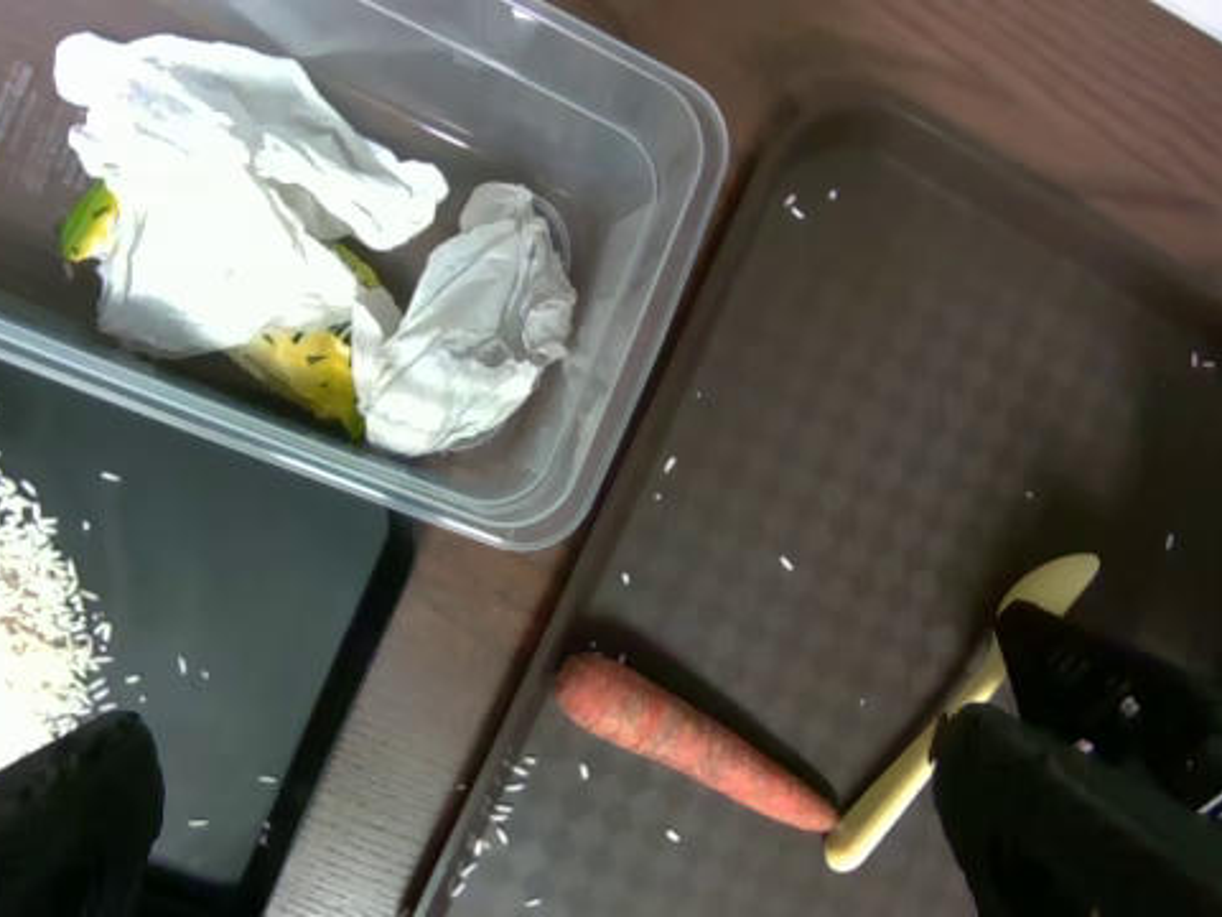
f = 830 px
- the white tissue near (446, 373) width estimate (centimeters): 4.9
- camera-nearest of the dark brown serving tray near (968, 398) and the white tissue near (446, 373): white tissue
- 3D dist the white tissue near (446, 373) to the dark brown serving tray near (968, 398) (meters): 0.217
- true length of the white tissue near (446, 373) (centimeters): 8.9
